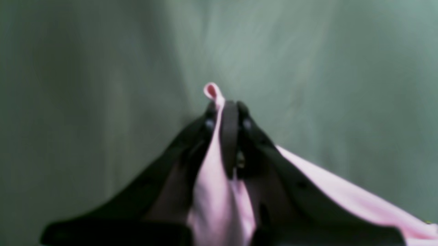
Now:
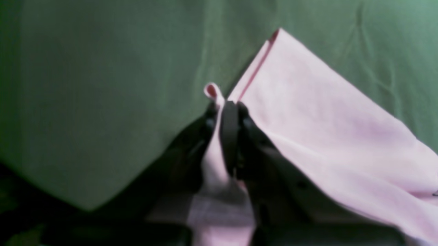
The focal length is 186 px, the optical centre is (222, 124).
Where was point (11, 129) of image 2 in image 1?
out of view
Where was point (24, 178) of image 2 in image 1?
out of view
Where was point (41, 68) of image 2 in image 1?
out of view
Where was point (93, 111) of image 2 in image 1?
out of view
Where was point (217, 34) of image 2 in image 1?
[128, 159]
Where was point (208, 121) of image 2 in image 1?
on the gripper
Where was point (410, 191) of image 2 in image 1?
out of view
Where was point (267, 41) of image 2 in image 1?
hidden
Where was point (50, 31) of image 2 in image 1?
out of view
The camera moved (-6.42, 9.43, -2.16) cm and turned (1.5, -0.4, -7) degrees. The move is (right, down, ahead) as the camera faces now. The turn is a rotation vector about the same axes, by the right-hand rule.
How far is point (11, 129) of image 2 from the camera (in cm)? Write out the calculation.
In image 1: out of view, so can't triangulate
Estimated depth ≈ 12.6 cm
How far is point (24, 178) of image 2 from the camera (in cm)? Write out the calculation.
In image 1: out of view, so can't triangulate
Estimated depth ≈ 12.5 cm
